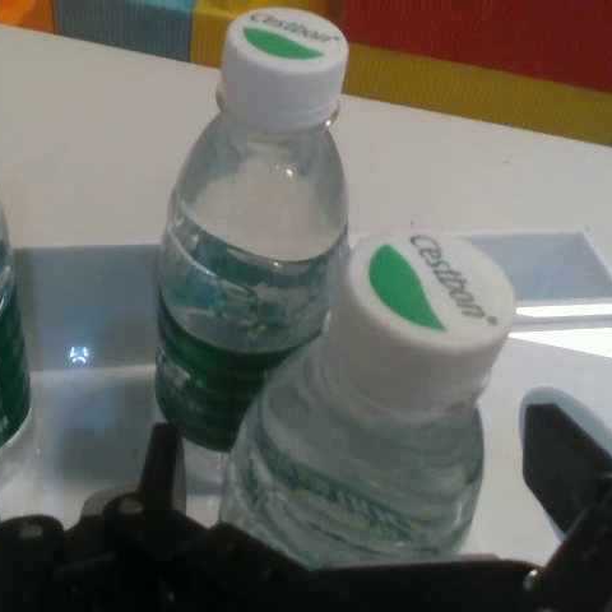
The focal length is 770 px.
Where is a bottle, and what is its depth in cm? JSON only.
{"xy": [357, 455], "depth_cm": 15.9}
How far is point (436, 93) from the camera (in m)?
0.810
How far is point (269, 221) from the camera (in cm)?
21.8
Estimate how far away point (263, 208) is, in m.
0.217
